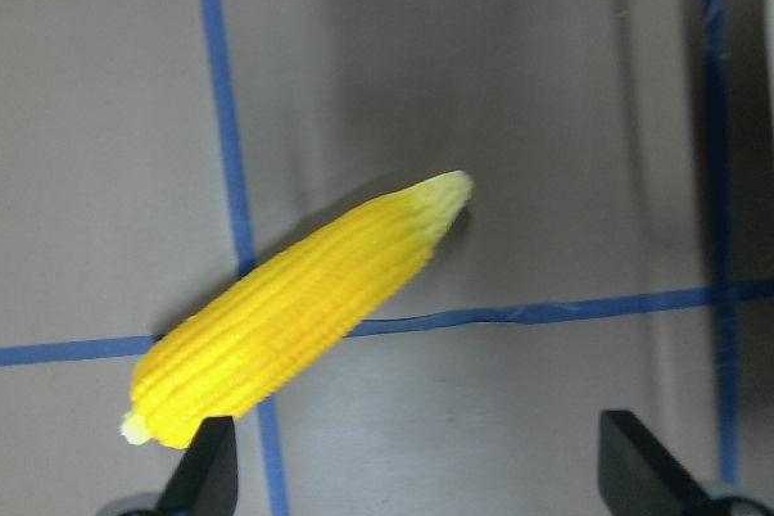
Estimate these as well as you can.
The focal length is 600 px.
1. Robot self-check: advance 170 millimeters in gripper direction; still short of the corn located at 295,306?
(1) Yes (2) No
2
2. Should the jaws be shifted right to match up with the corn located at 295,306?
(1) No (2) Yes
1
